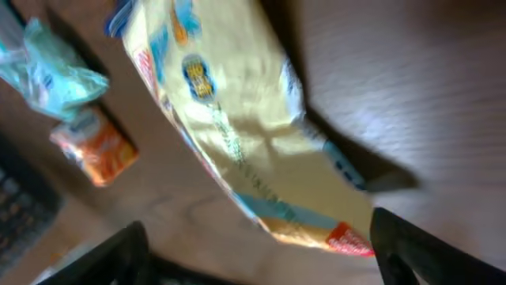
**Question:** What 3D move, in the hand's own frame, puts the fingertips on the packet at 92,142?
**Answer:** 16.2 cm to the left, 3.7 cm down, 16.1 cm forward

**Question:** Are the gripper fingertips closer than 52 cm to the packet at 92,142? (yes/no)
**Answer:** yes

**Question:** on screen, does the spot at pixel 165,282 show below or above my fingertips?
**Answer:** below

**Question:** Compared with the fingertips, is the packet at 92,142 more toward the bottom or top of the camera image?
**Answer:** top

